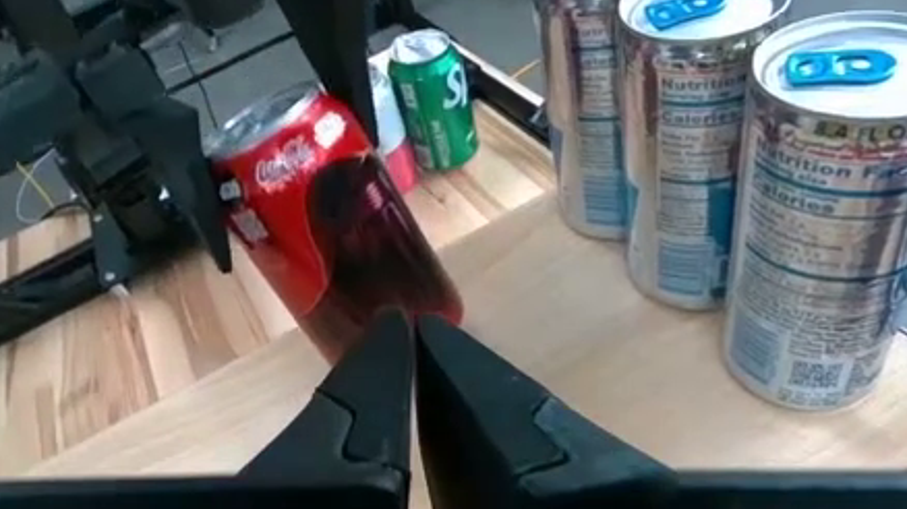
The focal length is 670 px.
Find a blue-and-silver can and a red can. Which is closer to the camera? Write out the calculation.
Blue-and-silver can: pixel (870, 77), depth ≈ 17.5 cm
Red can: pixel (322, 222), depth ≈ 24.7 cm
Compare the depths: 17.5 < 24.7
Closer to the camera: blue-and-silver can
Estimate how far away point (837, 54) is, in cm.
18.4
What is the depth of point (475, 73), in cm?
73.3
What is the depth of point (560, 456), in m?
0.061
